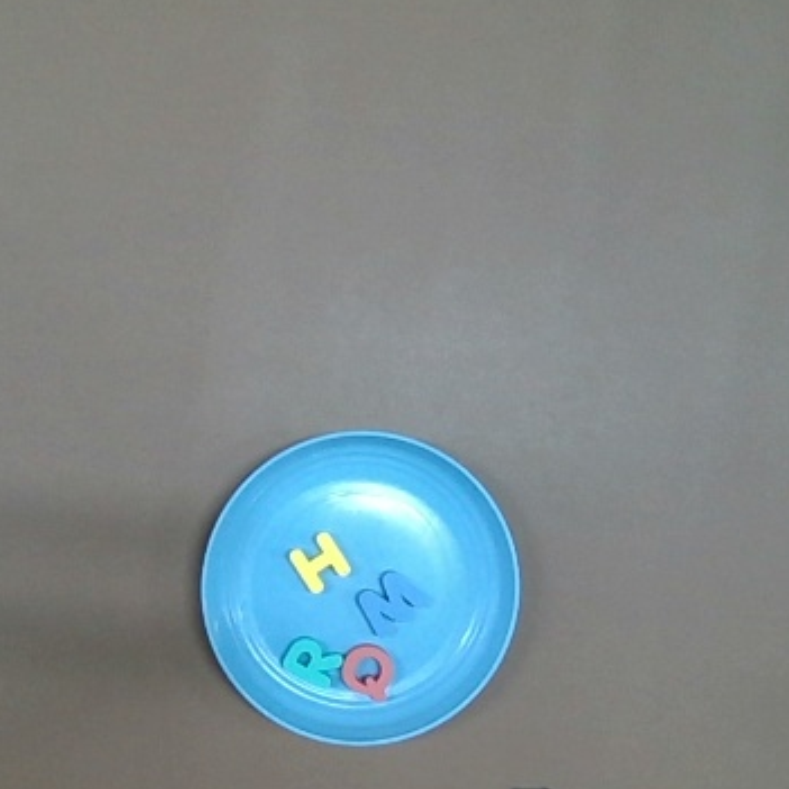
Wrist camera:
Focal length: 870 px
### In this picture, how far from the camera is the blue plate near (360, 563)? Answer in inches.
21.8 in.

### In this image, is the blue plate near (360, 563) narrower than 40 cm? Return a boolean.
True

